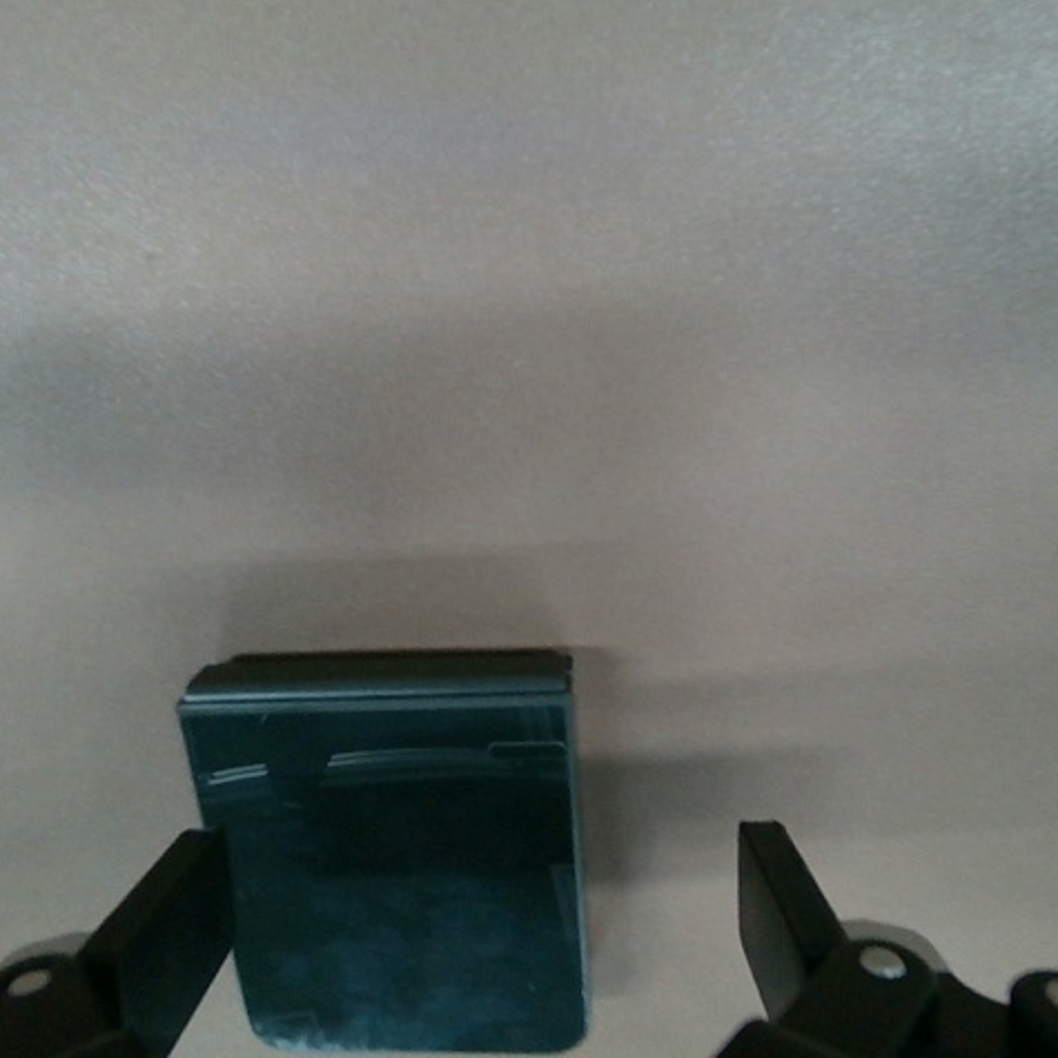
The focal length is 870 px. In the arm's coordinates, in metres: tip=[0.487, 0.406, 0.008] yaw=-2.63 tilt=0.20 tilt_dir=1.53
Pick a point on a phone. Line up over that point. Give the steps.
Phone: pixel (393, 869)
Going straight down, the gripper lands at: (485, 840)
Error right in the picture ≈ -0.014 m
Error up in the picture ≈ 0.004 m
Picture right, in the arm's axes = (cos(yaw), sin(yaw)) = (cos(-2.63), sin(-2.63)) = (-0.872, -0.490)
Picture up, in the arm's axes = (-sin(yaw), cos(yaw)) = (0.490, -0.872)
Move = error right × picture right + error up × picture up = -0.014 × (-0.872, -0.490) + 0.004 × (0.490, -0.872) = (0.014, 0.003) m
Target = tip + move = (0.487, 0.406) + (0.014, 0.003) = (0.501, 0.409) m
Length of the move = √(0.014² + 0.003²) = 0.014 m
Lined up to begin with (within 0.02 m)? 0.014 < 0.02, so yes
